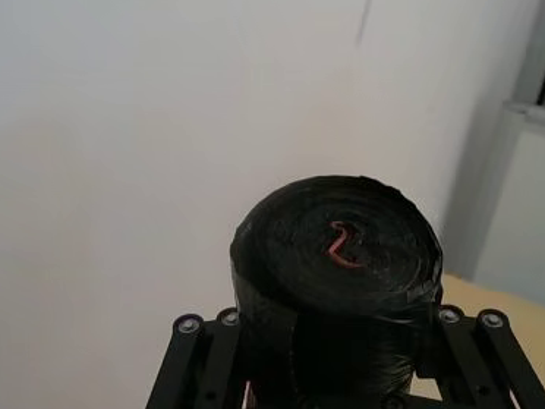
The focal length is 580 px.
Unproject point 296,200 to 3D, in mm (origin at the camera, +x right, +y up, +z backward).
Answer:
(6, 1, -151)

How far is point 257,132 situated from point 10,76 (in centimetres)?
15.9

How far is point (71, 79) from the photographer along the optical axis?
0.669ft

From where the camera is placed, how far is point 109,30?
0.693 ft

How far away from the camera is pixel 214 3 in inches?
10.09

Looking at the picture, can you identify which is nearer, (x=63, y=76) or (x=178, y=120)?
(x=63, y=76)

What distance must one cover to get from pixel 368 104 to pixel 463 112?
15.14 inches

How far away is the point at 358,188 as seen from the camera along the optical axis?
0.154m

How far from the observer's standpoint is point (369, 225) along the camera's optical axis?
0.146 m

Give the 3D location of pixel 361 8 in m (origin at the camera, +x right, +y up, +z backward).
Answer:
(0.060, 0.132, -0.387)

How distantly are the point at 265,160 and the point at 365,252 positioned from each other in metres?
0.210

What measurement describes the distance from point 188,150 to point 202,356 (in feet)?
0.456

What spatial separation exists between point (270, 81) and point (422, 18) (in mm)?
246

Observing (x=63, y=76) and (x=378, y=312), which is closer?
(x=378, y=312)

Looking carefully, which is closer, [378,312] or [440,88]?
[378,312]

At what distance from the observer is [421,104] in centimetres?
58.9

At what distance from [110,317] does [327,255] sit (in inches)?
6.12

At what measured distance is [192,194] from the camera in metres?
0.290

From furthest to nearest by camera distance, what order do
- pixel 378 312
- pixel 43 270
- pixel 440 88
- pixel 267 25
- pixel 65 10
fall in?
pixel 440 88, pixel 267 25, pixel 43 270, pixel 65 10, pixel 378 312

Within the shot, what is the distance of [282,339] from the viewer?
13.5cm

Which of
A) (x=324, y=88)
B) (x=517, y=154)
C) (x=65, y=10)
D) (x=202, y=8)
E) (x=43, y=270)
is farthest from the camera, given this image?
(x=517, y=154)

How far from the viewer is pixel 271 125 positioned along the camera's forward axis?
0.336 meters

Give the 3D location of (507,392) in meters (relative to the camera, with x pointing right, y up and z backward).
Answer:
(0.059, -0.047, -0.138)
